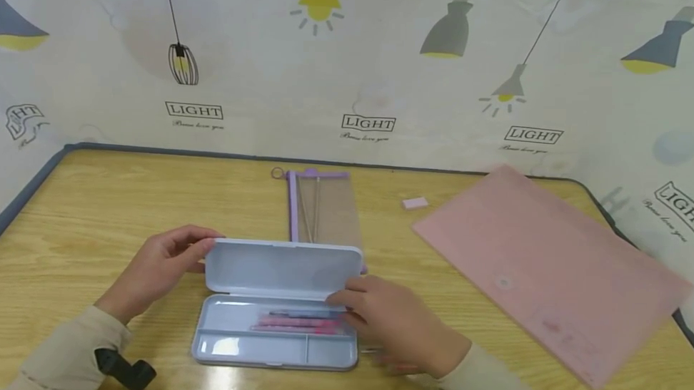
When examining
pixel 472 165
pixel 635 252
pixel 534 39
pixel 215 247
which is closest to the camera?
pixel 215 247

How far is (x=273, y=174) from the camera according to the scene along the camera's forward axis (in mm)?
646

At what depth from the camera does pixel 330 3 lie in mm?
451

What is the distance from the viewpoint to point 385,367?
0.45m

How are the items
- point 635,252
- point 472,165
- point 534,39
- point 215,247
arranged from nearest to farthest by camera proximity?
1. point 215,247
2. point 534,39
3. point 635,252
4. point 472,165

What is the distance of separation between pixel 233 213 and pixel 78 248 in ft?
0.75

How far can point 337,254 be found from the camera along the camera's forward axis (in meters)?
0.46

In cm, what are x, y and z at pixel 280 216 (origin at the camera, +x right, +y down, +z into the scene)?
(-11.0, 3.9, 58.4)

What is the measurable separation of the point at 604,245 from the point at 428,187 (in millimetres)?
279

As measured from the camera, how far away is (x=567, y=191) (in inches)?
27.92

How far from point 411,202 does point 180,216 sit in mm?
391

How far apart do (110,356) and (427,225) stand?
472 millimetres

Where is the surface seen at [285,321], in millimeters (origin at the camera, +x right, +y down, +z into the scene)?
(-81, 181, 463)

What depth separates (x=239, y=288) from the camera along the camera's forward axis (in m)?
0.47

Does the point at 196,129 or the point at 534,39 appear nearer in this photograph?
the point at 534,39

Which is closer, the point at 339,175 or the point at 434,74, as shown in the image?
the point at 434,74

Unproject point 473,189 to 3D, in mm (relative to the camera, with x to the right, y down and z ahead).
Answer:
(227, -13, 673)

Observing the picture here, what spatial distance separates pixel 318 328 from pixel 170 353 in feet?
0.60

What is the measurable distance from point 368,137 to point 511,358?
414mm

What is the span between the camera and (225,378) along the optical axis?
0.41 meters

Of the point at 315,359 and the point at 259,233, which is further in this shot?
the point at 259,233

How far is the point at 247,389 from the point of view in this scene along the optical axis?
1.354ft

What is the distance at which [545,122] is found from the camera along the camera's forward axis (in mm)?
638
